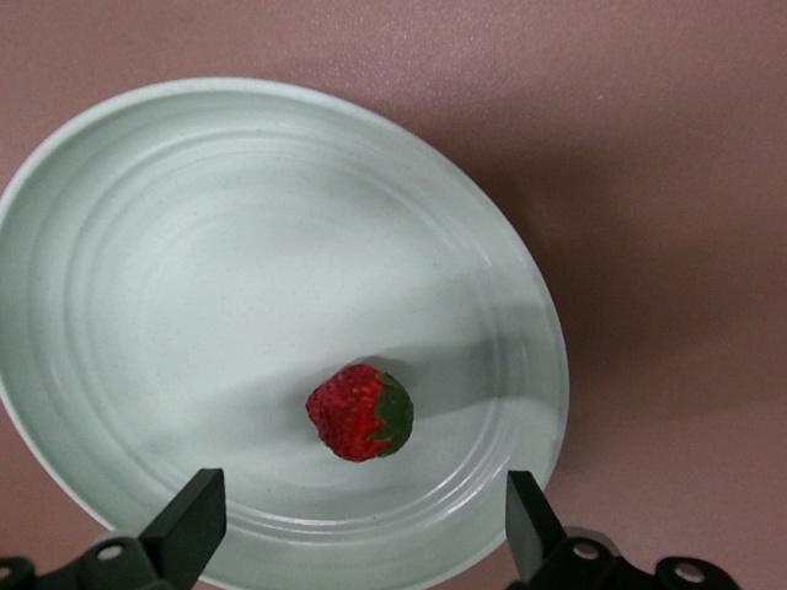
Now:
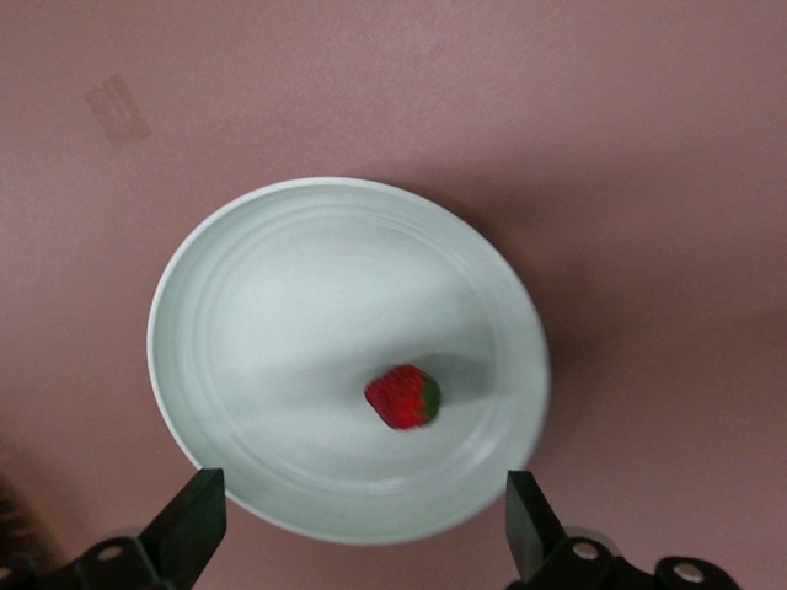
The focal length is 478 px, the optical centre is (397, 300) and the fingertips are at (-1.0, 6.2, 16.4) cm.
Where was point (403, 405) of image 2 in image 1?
[353, 427]
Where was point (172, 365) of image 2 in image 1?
[41, 384]
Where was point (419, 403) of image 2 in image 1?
[376, 423]
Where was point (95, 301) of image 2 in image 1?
out of view
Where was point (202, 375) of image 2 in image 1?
[91, 394]
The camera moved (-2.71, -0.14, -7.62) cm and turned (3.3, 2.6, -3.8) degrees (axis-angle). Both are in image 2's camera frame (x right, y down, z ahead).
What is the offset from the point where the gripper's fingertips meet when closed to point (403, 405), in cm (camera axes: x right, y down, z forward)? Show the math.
Match in image 1: (353, 427)
Lens distortion: small
Corrected for the turn = (353, 427) rotated by (-3.3, -2.6, 3.8) degrees = (321, 454)
Parallax in x = 321 − 403 = -82 px
Pixels from centre = 321 − 397 = -76 px
Depth = (focal length × move right − pixels from centre × move ahead) / parallax = (478 × (-2.71) − (-76) × (-7.62)) / (-82) = (-1295.38 − 579.12) / (-82) = -1874.5 / (-82) = 22.9 cm
Right of the camera = (x − centre x) × depth / focal length = (403 − 397) × 22.9 / 478 = 0.3 cm
Down from the camera = (y − centre y) × depth / focal length = (405 − 300) × 22.9 / 478 = 5.0 cm
Offset = (right, down, depth) − fingertips = (0.3, 5.0, 22.9) − (-1.0, 6.2, 16.4) = (1.3, -1.2, 6.5) cm
Is that point where the fingertips would close? no
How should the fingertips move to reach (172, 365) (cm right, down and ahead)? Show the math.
Match in image 1: (41, 384)
Lens distortion: small
Corrected for the turn = (41, 384) rotated by (-3.3, -2.6, 3.8) degrees = (-4, 391)
Parallax in x = -4 − 172 = -176 px
Pixels from centre = -4 − 397 = -401 px
Depth = (focal length × move right − pixels from centre × move ahead) / parallax = (478 × (-2.71) − (-401) × (-7.62)) / (-176) = (-1295.38 − 3055.62) / (-176) = -4351 / (-176) = 24.7 cm
Right of the camera = (x − centre x) × depth / focal length = (172 − 397) × 24.7 / 478 = -11.6 cm
Down from the camera = (y − centre y) × depth / focal length = (365 − 300) × 24.7 / 478 = 3.4 cm
Offset = (right, down, depth) − fingertips = (-11.6, 3.4, 24.7) − (-1.0, 6.2, 16.4) = (-10.6, -2.8, 8.3) cm
Is that point where the fingertips would close? no
